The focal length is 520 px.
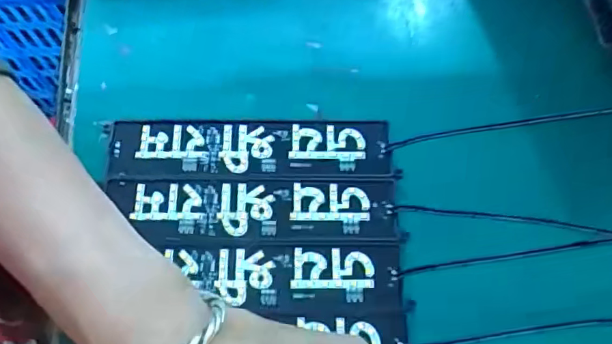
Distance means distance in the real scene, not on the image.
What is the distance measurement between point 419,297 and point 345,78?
147mm

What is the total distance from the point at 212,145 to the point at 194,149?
0.036 ft

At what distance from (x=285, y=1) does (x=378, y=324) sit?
0.229 meters

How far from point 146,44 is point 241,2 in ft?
0.238

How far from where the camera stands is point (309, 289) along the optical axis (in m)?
0.291

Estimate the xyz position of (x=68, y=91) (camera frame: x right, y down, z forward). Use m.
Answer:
(-0.155, -0.053, 0.337)

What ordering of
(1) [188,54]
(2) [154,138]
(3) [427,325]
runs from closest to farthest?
(3) [427,325] < (2) [154,138] < (1) [188,54]

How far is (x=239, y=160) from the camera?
31.7 centimetres

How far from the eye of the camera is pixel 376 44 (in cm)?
35.6

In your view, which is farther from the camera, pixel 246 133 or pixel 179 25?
pixel 179 25

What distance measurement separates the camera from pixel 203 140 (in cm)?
32.0

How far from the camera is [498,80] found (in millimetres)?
329

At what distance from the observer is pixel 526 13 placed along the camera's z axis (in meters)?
0.355

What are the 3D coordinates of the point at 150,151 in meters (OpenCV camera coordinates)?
(-0.095, -0.012, 0.318)

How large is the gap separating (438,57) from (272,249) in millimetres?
169

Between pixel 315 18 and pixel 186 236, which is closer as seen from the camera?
pixel 186 236

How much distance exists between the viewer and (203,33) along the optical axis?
359mm

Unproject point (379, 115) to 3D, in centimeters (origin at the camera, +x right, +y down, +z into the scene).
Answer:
(4.7, -3.6, 33.2)

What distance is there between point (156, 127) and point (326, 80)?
114 mm

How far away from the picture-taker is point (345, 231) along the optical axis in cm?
30.4

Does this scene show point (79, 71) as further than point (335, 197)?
Yes

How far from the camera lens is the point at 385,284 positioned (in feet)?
0.961

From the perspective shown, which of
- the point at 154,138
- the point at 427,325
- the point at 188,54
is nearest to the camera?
the point at 427,325
